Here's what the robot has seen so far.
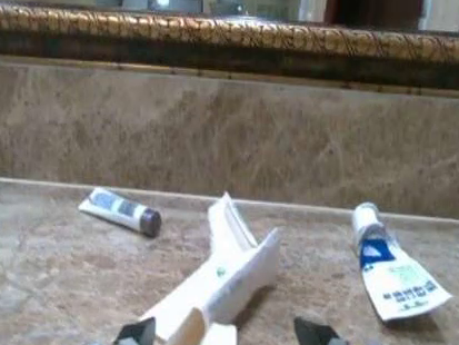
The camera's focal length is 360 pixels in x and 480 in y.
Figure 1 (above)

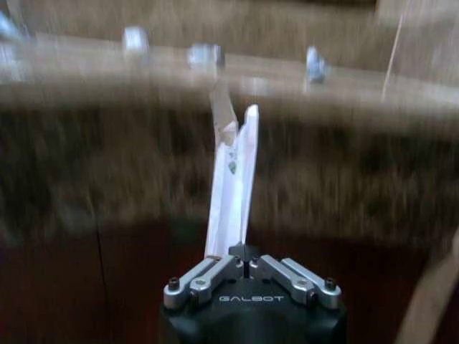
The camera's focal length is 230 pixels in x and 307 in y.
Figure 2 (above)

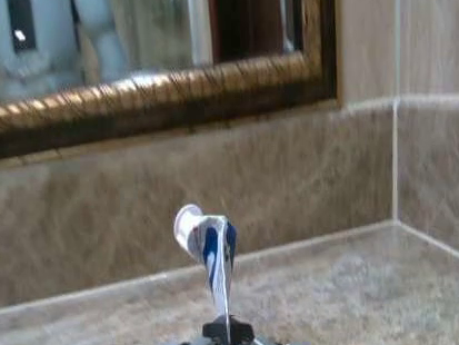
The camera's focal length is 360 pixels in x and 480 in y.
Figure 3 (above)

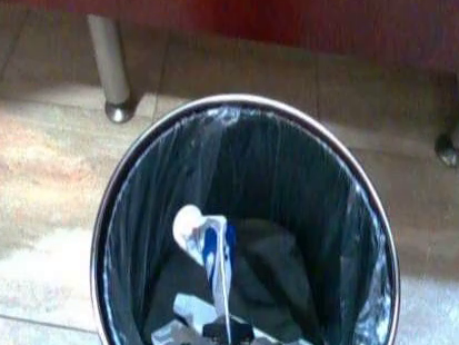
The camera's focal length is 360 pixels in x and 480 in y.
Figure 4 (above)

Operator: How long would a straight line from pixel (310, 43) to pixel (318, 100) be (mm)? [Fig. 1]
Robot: Roughly 58 millimetres in a straight line.
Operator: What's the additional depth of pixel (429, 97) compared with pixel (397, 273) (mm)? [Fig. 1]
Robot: 173 millimetres more distance.
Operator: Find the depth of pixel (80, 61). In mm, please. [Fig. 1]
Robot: Looks like 484 millimetres.
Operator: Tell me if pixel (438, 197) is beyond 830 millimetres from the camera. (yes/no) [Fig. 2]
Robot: no
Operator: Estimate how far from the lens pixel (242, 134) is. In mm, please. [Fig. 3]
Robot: Around 447 millimetres.
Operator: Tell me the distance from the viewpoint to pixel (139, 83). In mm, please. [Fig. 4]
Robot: Roughly 695 millimetres.
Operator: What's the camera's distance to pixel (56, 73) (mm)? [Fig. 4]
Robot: 685 millimetres, roughly.
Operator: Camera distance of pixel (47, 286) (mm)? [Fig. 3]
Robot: Maybe 412 millimetres.
